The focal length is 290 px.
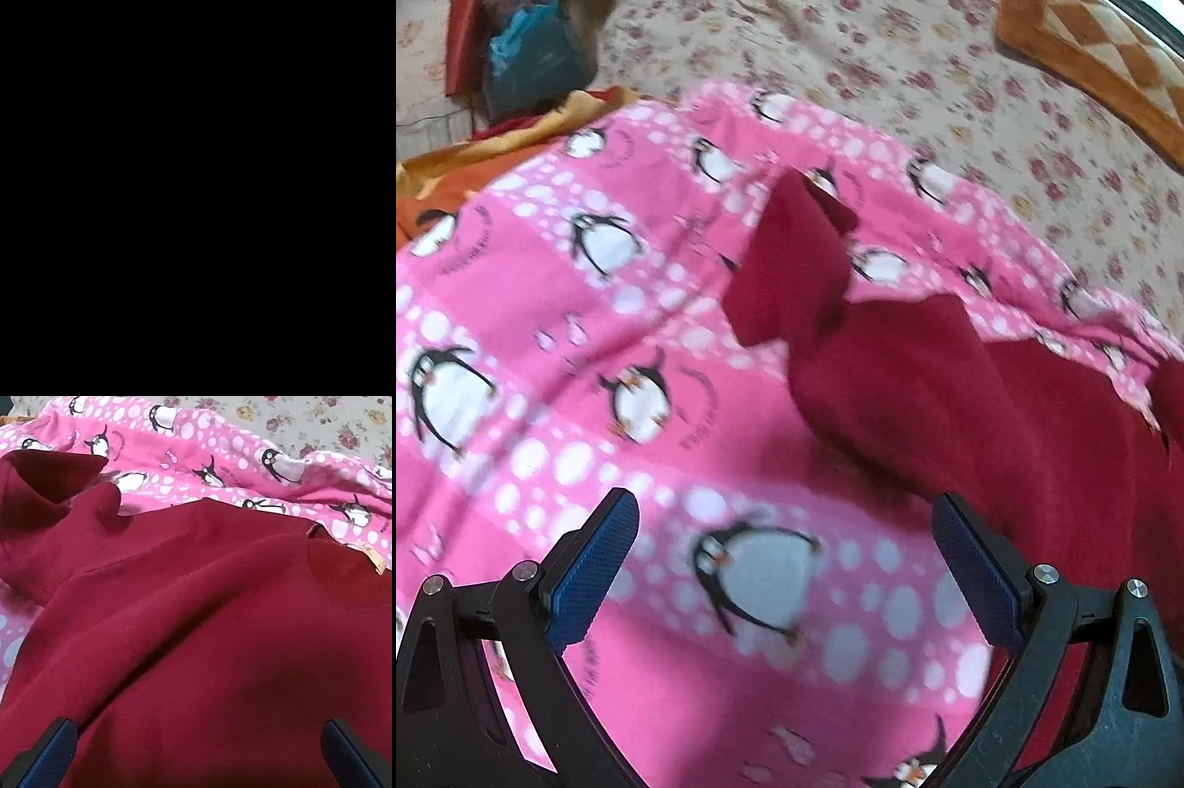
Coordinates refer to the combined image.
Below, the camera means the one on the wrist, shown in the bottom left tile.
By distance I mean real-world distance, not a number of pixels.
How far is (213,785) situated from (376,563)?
0.224 meters

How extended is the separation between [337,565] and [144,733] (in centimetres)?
19.4

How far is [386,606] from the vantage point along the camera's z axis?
0.627 ft

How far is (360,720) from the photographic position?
5.10 inches

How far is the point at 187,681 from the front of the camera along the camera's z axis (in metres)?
0.146

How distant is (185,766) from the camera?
0.116 meters

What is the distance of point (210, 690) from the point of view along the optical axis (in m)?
0.144

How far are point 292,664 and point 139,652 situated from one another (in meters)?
0.086

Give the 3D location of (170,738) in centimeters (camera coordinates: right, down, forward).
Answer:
(-1.2, 6.9, 12.5)

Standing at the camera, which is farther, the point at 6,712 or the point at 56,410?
the point at 56,410

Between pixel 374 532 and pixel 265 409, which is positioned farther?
pixel 265 409

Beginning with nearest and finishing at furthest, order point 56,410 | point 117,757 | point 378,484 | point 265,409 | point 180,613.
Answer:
point 117,757 < point 180,613 < point 378,484 < point 265,409 < point 56,410

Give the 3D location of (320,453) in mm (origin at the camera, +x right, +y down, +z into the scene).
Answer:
(129, -150, 262)

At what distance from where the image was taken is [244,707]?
0.137 meters

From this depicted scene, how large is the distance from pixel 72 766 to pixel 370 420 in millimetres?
447

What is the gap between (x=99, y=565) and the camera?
0.195 meters

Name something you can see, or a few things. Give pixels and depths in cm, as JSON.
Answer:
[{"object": "pink penguin-print blanket", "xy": [191, 430], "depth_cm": 34.3}, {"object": "small dark red sweater", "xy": [238, 643], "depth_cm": 16.5}]

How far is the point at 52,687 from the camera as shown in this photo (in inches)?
5.10
